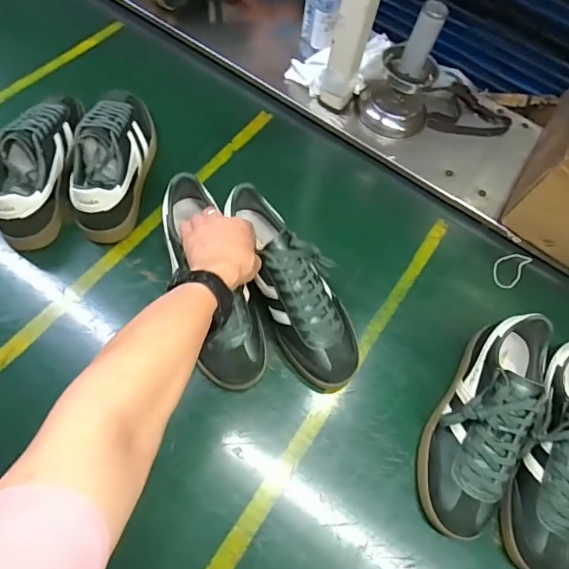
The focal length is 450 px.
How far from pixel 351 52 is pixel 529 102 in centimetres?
77.5

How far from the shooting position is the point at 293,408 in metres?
0.553

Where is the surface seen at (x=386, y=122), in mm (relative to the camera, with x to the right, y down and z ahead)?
(176, -278, 771)

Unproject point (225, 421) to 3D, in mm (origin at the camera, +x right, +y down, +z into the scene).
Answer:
(-71, 164, 538)

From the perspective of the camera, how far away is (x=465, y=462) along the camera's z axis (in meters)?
0.491

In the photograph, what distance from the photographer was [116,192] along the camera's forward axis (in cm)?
58.6

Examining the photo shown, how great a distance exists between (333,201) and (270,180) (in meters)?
0.164

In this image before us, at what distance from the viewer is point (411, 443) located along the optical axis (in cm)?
55.3

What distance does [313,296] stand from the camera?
543 mm

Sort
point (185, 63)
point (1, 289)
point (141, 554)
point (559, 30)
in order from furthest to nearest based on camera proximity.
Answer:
1. point (559, 30)
2. point (185, 63)
3. point (1, 289)
4. point (141, 554)

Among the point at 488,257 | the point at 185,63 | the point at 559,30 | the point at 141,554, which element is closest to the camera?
the point at 141,554

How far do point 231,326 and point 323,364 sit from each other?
119 millimetres

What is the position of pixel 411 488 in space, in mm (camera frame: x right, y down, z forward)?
(151, 241, 530)

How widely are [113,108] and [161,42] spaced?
0.312 meters

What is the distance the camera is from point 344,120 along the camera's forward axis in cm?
75.9

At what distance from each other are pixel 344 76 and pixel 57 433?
0.646 m

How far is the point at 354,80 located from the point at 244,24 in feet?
1.203

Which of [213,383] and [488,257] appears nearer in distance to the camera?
[213,383]

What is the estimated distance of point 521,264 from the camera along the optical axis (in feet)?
2.267

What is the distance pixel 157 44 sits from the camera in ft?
2.886

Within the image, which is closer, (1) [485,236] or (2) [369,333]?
(2) [369,333]

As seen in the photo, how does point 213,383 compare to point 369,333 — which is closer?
point 213,383

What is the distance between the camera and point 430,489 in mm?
507
